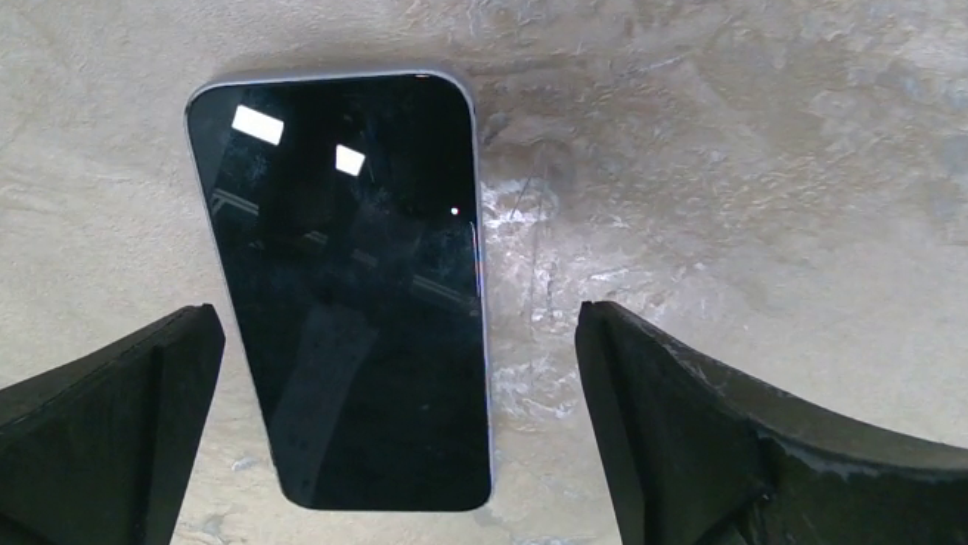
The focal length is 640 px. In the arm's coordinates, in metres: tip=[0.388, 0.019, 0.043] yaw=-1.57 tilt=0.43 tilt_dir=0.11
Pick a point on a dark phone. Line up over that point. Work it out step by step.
Dark phone: at (353, 293)
Going straight down, the gripper lands at: (409, 271)
Error right in the image ≈ -0.015 m
Error up in the image ≈ -0.008 m
Image right, in the arm's axes = (cos(yaw), sin(yaw)) = (cos(-1.57), sin(-1.57)) = (0.001, -1.000)
Image up, in the arm's axes = (-sin(yaw), cos(yaw)) = (1.000, 0.001)
Move = error right × image right + error up × image up = -0.015 × (0.001, -1.000) + (-0.008) × (1.000, 0.001) = (-0.008, 0.015) m
Target = tip + move = (0.388, 0.019) + (-0.008, 0.015) = (0.380, 0.034) m
Length of the move = √((-0.008)² + 0.015²) = 0.017 m
Already lined up (within 0.02 m)? 0.017 < 0.02, so yes
